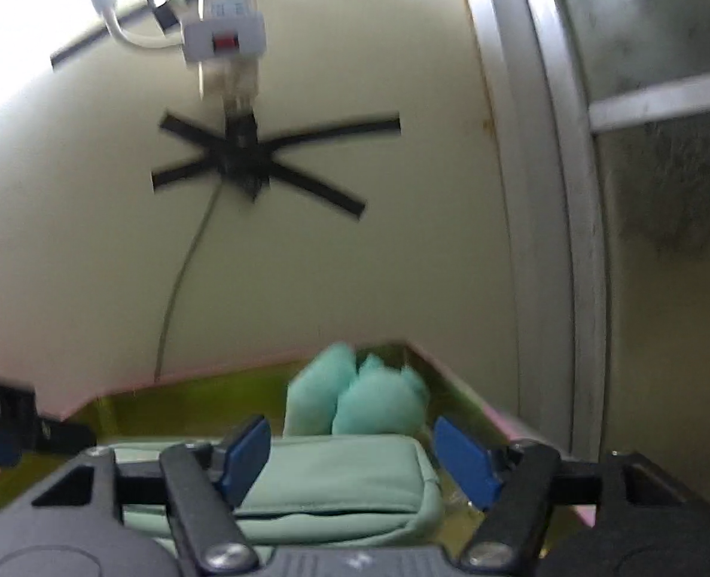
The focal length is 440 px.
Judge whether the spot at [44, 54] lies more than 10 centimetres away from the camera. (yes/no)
yes
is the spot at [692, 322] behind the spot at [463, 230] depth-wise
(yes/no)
no
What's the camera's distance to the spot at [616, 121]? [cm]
32.3
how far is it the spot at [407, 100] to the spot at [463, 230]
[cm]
14.0
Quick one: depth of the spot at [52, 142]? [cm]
34.3
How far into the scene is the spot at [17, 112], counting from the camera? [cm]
33.0
